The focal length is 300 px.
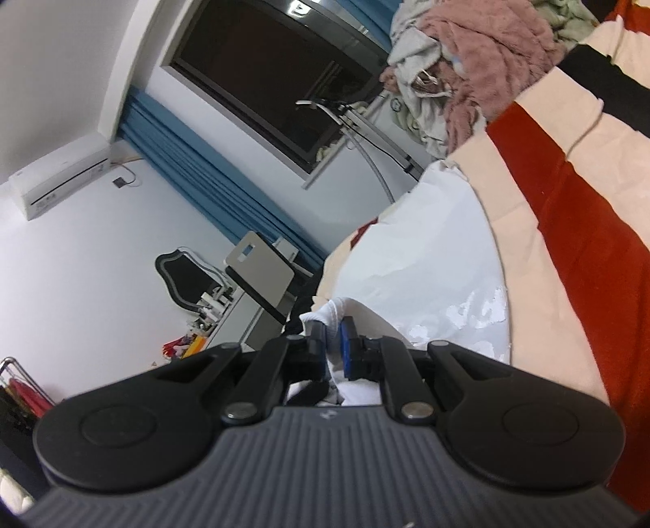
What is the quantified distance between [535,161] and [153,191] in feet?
7.622

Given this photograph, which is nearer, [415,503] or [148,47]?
[415,503]

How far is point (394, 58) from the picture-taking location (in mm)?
1044

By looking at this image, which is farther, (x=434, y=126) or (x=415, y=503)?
(x=434, y=126)

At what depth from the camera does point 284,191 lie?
2045 millimetres

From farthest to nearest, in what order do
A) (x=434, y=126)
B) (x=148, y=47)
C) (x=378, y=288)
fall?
(x=148, y=47) → (x=434, y=126) → (x=378, y=288)

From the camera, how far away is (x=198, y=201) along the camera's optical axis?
6.851 feet

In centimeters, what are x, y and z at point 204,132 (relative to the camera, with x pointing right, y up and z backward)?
(-90.7, 86.6, -193.2)

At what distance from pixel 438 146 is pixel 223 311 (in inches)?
57.40

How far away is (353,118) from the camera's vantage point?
130.9 centimetres

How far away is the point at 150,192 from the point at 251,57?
3.988 ft

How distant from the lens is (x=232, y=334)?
1.411 meters

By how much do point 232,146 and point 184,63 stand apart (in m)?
0.796

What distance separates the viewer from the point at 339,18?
4.592 feet

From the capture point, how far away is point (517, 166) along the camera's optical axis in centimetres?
36.8

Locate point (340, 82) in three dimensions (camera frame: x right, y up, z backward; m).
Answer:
(0.061, 1.047, -1.652)

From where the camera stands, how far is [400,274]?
0.453 m

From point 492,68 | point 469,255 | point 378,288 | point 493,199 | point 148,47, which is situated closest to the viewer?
point 469,255

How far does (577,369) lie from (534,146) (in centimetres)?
33.9

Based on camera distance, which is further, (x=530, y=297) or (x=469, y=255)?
(x=469, y=255)

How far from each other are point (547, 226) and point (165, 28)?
2.422 m

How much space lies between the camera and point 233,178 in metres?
2.007

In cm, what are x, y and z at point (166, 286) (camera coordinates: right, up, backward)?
(-99.9, -20.9, -164.6)
